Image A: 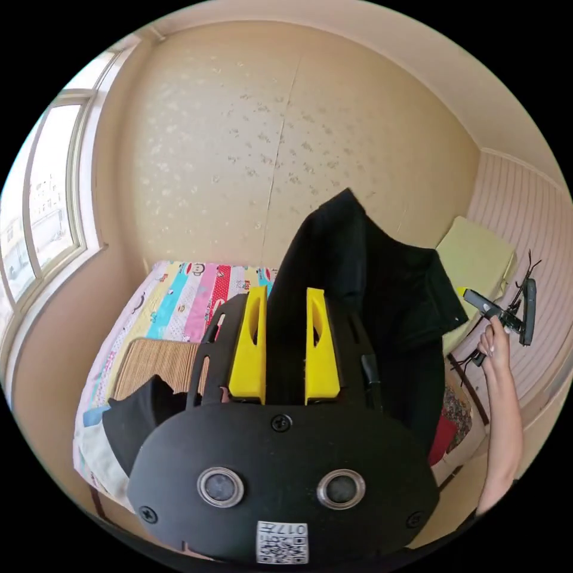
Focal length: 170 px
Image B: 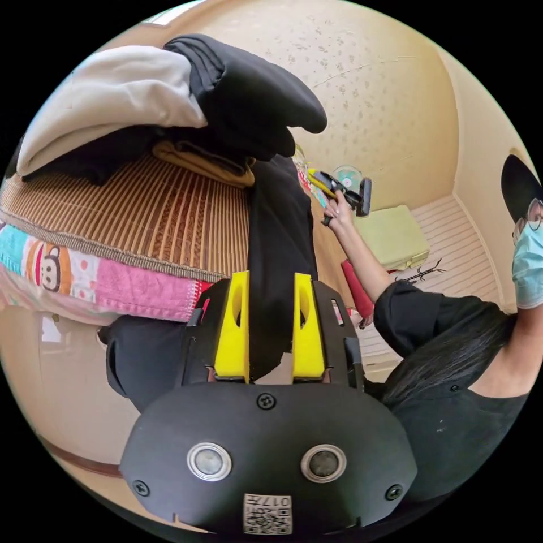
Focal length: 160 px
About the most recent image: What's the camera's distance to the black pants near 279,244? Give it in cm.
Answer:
36 cm
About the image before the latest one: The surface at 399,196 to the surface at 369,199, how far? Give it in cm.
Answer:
35 cm
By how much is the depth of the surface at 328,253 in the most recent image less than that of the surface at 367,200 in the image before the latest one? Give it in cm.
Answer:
48 cm
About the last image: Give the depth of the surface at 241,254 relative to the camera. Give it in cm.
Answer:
28 cm
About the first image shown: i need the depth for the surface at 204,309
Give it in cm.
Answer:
96 cm
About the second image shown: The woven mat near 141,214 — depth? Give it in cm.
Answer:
16 cm
